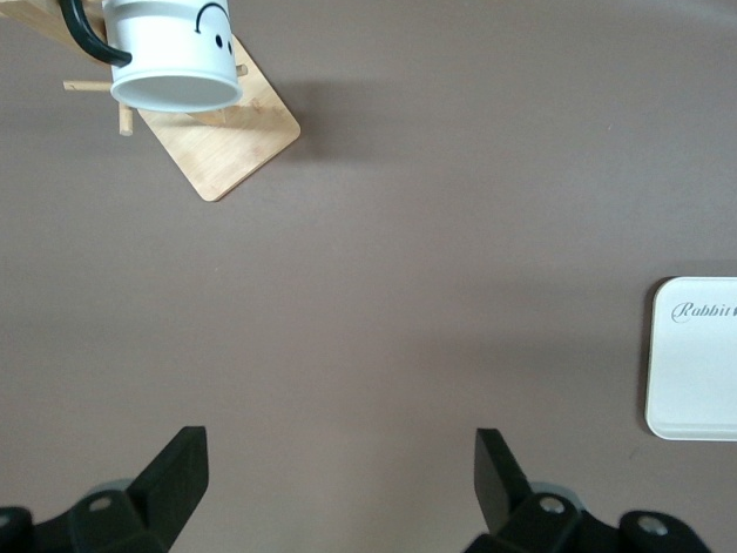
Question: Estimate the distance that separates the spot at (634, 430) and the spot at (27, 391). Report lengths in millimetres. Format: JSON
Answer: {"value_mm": 861}

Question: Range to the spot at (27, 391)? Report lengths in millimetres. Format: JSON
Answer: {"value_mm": 654}

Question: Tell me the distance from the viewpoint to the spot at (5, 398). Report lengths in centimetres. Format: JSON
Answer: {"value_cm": 65.7}

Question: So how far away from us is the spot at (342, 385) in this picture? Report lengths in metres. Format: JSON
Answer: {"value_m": 0.629}

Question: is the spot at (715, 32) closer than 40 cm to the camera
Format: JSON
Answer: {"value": false}

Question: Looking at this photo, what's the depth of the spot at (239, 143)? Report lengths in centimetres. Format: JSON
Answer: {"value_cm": 59.3}

